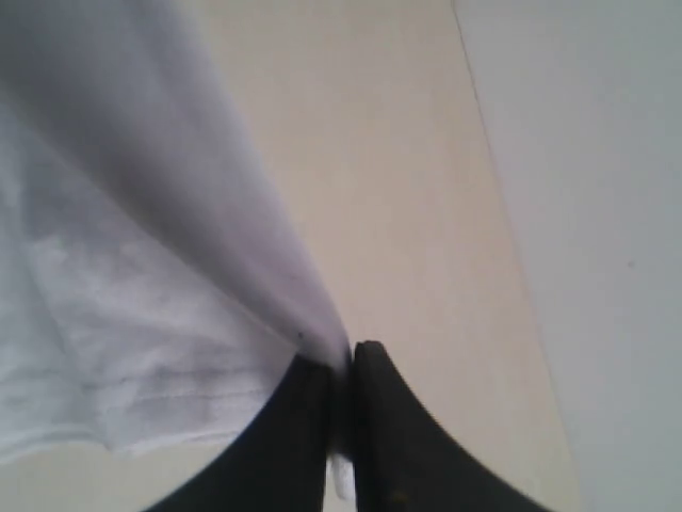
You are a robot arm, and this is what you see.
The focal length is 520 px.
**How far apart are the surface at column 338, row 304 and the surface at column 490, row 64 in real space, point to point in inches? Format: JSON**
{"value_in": 6.9}

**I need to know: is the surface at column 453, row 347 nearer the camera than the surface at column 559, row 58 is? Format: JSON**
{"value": false}

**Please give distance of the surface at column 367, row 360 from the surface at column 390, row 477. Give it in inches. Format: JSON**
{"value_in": 1.5}

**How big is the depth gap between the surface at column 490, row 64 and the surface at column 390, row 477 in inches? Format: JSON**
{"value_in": 10.2}

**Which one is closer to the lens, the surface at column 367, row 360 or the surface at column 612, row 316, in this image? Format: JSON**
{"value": "surface at column 367, row 360"}

